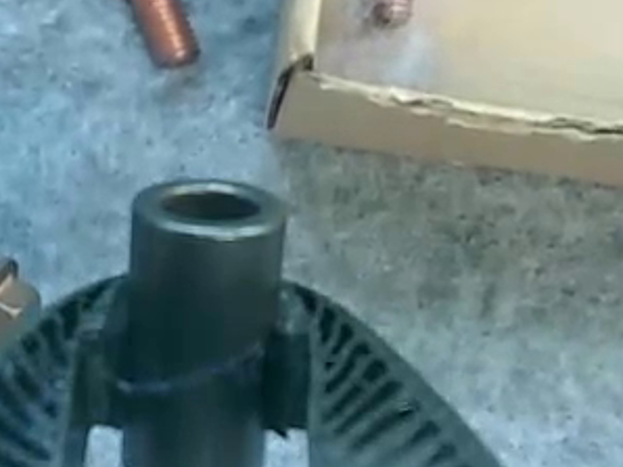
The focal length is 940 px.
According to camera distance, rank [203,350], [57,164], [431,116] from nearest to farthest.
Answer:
[203,350], [431,116], [57,164]

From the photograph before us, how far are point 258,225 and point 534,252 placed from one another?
0.322ft

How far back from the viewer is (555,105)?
19.8 centimetres

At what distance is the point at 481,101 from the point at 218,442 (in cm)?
10.4

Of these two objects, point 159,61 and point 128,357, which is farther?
point 159,61

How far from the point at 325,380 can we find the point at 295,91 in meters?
0.059

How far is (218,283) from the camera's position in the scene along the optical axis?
111mm

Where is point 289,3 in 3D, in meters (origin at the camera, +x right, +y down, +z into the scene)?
(-0.004, -0.041, 0.165)

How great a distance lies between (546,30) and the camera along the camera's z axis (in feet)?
0.656

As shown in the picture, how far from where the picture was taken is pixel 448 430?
0.099 metres

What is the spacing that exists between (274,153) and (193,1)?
0.037m

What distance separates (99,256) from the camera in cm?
18.4

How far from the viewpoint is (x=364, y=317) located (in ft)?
0.614

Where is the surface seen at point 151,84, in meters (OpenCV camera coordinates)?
(-0.033, -0.030, 0.189)

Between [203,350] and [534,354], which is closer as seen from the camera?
[203,350]

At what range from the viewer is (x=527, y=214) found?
19.7 centimetres

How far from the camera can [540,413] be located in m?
0.192

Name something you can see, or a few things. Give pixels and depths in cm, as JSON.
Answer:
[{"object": "dark round metal sleeve", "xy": [210, 254], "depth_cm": 11.0}]
